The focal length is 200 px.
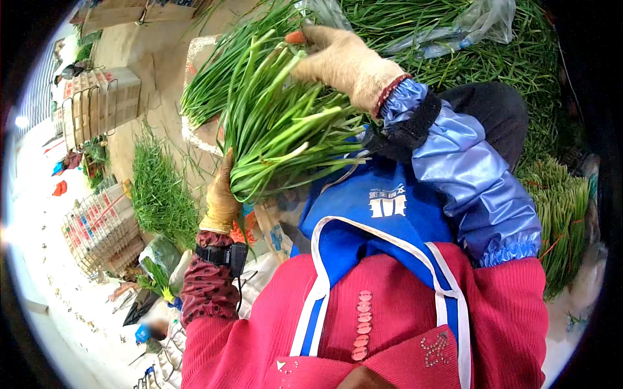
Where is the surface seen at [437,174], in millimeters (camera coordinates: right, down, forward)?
(132, -26, 176)

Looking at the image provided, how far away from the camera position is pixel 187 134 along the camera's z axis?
0.66 meters

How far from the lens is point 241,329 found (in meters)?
0.20

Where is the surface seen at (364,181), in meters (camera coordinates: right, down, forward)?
(0.084, -0.027, 0.304)

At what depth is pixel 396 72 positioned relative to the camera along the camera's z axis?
6.03 inches

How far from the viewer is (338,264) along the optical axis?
16.4cm

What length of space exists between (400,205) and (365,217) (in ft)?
0.16

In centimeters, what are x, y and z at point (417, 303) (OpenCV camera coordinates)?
(9.2, 8.9, 13.6)

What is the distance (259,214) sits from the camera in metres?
0.40

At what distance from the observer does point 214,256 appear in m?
0.34

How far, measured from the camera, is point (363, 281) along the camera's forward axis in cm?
17.4

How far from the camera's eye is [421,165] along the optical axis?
188 mm

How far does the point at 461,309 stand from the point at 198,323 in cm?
33.7

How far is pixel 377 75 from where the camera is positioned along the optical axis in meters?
0.15
